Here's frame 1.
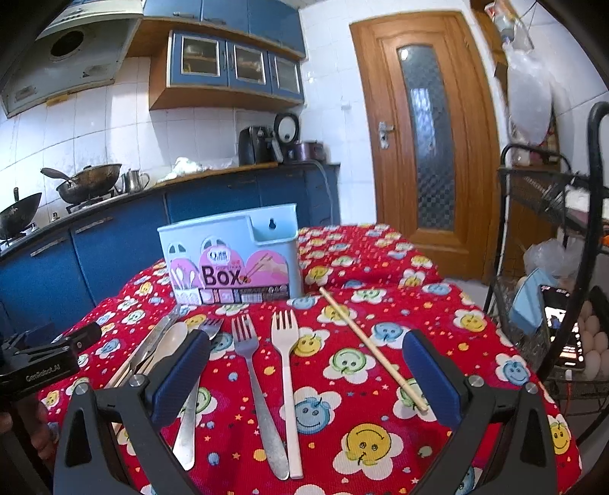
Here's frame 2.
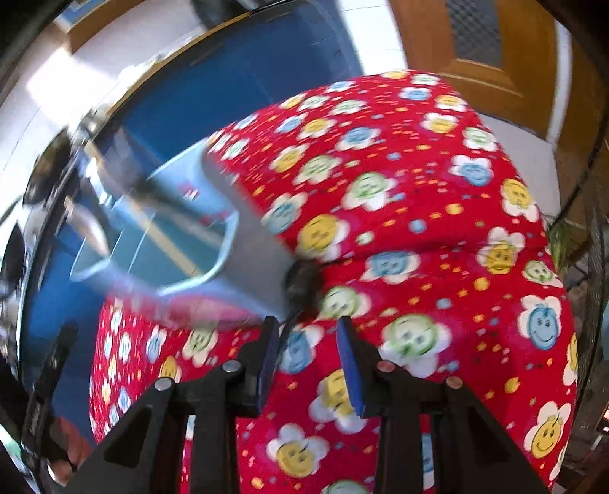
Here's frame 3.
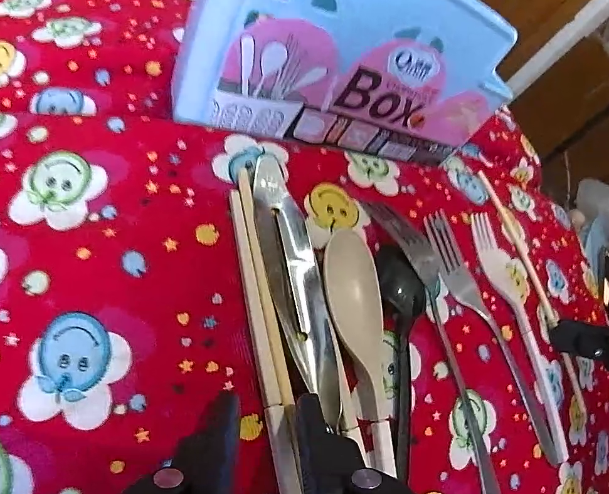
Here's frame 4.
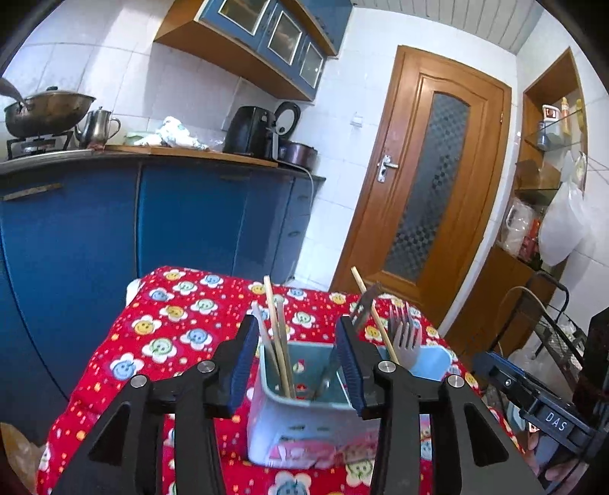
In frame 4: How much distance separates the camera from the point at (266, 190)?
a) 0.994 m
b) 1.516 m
a) 0.994 m
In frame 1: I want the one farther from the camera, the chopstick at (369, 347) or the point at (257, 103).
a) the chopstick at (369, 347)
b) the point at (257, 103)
b) the point at (257, 103)
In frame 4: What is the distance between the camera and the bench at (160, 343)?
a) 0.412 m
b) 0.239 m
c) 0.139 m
b) 0.239 m
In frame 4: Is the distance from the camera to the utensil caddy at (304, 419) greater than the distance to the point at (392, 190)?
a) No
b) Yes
a) No
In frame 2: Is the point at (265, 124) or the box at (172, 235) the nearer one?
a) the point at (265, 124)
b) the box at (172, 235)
b) the box at (172, 235)
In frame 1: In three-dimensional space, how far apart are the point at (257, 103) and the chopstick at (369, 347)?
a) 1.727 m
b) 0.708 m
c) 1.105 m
a) 1.727 m
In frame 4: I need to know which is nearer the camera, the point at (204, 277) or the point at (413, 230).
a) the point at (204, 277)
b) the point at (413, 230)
a) the point at (204, 277)
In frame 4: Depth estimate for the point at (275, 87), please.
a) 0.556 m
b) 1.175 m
b) 1.175 m
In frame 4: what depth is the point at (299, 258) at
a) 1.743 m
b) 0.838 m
a) 1.743 m
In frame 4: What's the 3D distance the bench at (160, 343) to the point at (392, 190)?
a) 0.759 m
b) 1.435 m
b) 1.435 m
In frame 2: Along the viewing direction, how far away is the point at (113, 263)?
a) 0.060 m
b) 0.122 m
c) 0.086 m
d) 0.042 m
c) 0.086 m
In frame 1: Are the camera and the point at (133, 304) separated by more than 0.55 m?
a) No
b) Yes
a) No
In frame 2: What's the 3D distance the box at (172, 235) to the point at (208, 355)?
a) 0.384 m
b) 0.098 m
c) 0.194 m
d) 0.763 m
b) 0.098 m
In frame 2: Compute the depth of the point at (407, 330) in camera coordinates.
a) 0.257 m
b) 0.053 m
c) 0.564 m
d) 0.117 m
d) 0.117 m
